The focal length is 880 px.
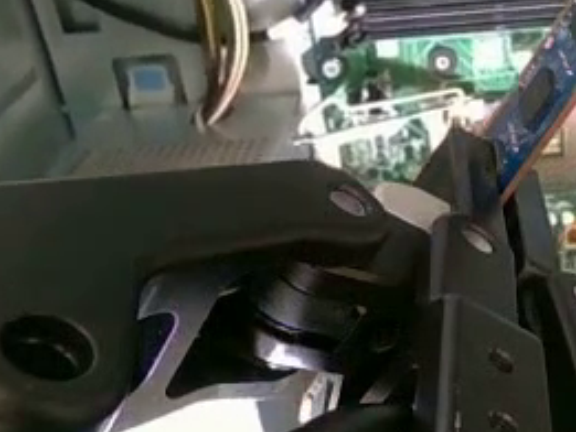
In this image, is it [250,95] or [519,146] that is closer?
[519,146]

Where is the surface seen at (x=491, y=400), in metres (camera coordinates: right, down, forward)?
(0.020, 0.018, 0.083)

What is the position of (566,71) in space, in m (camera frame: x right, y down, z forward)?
(0.045, -0.023, 0.135)

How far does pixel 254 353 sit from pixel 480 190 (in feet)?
0.170

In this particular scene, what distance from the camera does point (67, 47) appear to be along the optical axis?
0.371 metres

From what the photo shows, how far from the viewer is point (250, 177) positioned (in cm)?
10.9

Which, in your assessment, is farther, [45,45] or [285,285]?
[45,45]

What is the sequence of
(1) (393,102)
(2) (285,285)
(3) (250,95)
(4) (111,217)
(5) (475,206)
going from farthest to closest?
1. (3) (250,95)
2. (1) (393,102)
3. (5) (475,206)
4. (2) (285,285)
5. (4) (111,217)

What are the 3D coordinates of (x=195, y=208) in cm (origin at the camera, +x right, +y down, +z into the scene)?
(-1.0, -0.1, 10.0)

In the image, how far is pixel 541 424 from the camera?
3.23 inches

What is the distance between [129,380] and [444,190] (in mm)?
80

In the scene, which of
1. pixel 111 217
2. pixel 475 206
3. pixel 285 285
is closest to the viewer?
pixel 111 217

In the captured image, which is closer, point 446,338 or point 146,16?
point 446,338

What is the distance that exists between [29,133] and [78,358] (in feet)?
0.943

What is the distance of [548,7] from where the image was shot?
31.7cm

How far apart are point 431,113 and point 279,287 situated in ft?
0.809

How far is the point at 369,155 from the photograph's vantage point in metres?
0.365

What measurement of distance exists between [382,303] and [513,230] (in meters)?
0.034

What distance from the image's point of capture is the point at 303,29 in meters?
0.341

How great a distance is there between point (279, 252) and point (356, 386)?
0.066ft

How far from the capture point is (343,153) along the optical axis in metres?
0.366

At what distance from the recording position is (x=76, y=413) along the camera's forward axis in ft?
0.230

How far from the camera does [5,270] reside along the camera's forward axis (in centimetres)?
7.9
